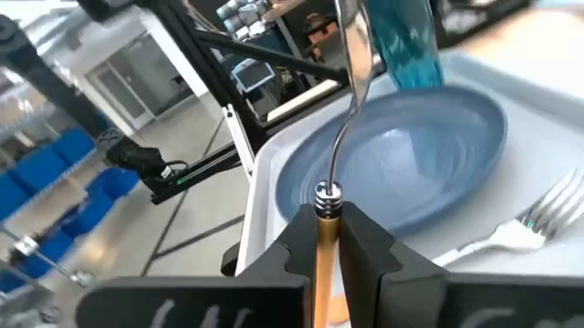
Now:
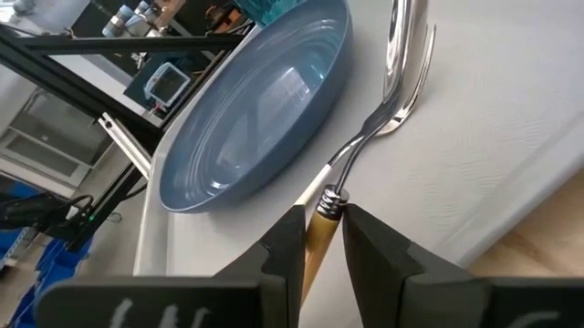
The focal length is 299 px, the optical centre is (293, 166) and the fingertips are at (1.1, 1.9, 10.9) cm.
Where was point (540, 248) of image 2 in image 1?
out of view
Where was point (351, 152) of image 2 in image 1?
[481, 251]
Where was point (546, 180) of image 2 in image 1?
out of view
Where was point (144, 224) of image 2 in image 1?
[250, 217]
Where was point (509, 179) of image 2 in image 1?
out of view
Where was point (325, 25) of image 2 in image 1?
[474, 117]
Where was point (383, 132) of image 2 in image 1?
[511, 245]
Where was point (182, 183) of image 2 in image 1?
[295, 200]
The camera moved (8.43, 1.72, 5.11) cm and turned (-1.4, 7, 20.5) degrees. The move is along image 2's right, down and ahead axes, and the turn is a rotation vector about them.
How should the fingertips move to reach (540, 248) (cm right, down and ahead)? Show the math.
In image 1: out of view, so can't triangulate
Estimated depth: about 9.8 cm
Right of the camera = (x - centre x) * depth / focal length = (540 - 293) * 9.8 / 299 = 8.1 cm
Down from the camera = (y - centre y) * depth / focal length = (248 - 166) * 9.8 / 299 = 2.7 cm
From the fingertips = (right, down, depth) - fingertips = (8.1, 2.7, 9.8) - (1.1, 1.9, 10.9) = (7.0, 0.8, -1.1) cm
Is that point where the fingertips would close? no
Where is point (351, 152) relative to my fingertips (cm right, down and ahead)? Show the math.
In image 1: (481, 251)
Lens distortion: small
Without the rotation = (481, 251) rotated by (1.4, -7, -20.5) degrees = (448, 178)
Parallax in x = 448 - 351 = 97 px
Pixels from centre = 448 - 293 = 155 px
Depth = (focal length * move right - pixels from centre * move ahead) / parallax = (299 * 8.43 - 155 * 5.11) / 97 = (2520.57 - 792.05) / 97 = 1728.52 / 97 = 17.8 cm
Right of the camera = (x - centre x) * depth / focal length = (351 - 293) * 17.8 / 299 = 3.5 cm
Down from the camera = (y - centre y) * depth / focal length = (152 - 166) * 17.8 / 299 = -0.8 cm
From the fingertips = (right, down, depth) - fingertips = (3.5, -0.8, 17.8) - (1.1, 1.9, 10.9) = (2.4, -2.7, 6.9) cm
Is that point where the fingertips would close? no
